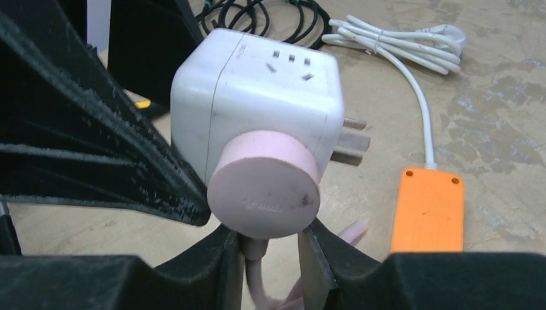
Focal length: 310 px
### What's the z-distance of the surface at x=141, y=1 from the camera? (Unit: mm)
Close to 137 millimetres.

### What's the range from the camera to the surface at x=386, y=25? (Unit: mm)
It's 434 millimetres away.

### How far away from the viewer does the surface at x=342, y=53 sit? (Unit: mm)
Its depth is about 419 millimetres.

### I need to know if the surface at x=147, y=54 is closer than 330 millimetres to the camera.
Yes.

### I need to know if the surface at x=19, y=98 is closer than 60 millimetres to the camera.
No.

### Please report the distance between the lens and the surface at x=518, y=36. (Unit: mm)
372 millimetres from the camera.

